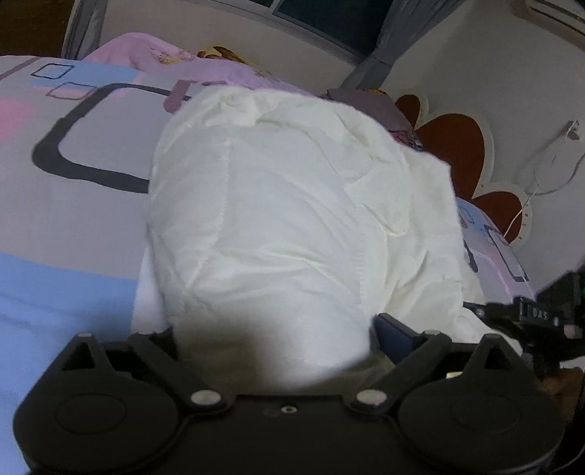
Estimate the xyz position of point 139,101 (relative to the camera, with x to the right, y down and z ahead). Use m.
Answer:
(-0.210, -0.192, 0.317)

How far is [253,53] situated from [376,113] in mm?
821

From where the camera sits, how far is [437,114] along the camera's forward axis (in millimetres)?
1538

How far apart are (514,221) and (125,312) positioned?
1558 millimetres

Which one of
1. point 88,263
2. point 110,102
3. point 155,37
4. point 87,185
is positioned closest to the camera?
point 88,263

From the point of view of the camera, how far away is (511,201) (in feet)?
3.696

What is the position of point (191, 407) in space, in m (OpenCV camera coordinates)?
(-0.025, 0.042, 0.058)

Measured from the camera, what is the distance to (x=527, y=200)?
3.473ft

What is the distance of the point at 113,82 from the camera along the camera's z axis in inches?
12.63

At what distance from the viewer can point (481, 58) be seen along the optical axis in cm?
128.0

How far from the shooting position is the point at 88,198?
0.187m

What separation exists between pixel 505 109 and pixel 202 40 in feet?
5.886

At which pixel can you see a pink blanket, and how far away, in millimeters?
(145, 59), 653 millimeters

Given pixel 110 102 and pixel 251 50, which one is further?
pixel 251 50

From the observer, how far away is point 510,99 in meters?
1.145

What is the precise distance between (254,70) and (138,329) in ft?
2.438

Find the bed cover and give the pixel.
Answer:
[50,221]

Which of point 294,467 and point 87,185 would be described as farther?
point 87,185

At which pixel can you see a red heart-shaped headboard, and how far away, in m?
(454, 145), 1.415 m

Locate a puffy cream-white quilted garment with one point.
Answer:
(296,221)

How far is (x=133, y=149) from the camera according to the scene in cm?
25.1
